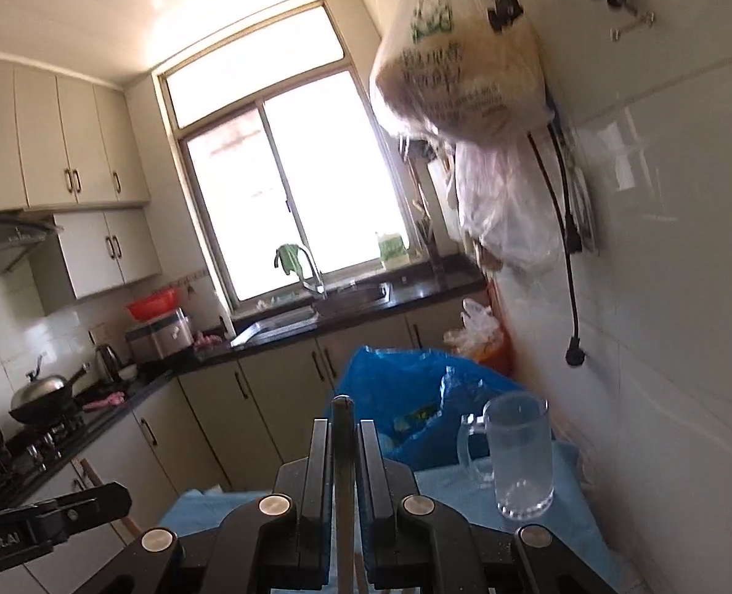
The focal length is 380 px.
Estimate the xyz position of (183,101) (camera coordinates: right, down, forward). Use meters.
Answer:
(-1.126, -1.287, 1.979)

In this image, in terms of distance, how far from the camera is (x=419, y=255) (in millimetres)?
1983

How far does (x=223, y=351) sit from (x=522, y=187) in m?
1.414

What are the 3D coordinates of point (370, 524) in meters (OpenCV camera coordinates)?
(0.002, 0.049, 0.072)

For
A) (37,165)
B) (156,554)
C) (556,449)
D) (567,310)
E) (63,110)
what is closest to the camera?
(156,554)

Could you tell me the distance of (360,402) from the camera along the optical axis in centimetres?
80.4

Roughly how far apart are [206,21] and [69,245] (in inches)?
58.92

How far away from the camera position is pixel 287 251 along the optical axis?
1809 millimetres

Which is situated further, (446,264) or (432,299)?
(446,264)

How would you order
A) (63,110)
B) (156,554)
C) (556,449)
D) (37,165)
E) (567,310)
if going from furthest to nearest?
1. (63,110)
2. (37,165)
3. (567,310)
4. (556,449)
5. (156,554)

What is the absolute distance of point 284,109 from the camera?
1.947 m

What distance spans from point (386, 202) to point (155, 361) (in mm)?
1440

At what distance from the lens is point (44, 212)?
3.884ft

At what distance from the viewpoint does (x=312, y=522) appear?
0.072m

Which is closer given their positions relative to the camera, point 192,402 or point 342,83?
point 192,402

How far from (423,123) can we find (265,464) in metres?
1.684

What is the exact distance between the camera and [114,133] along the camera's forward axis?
68.03 inches

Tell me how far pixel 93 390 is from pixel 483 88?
2025 millimetres

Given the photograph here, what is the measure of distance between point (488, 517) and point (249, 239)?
2.011 m

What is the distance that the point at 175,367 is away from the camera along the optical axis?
162.5 cm

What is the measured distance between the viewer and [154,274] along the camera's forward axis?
6.620 ft

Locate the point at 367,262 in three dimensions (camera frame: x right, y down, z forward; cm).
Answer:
(0.9, -18.9, 207.4)

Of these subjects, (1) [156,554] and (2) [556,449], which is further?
(2) [556,449]
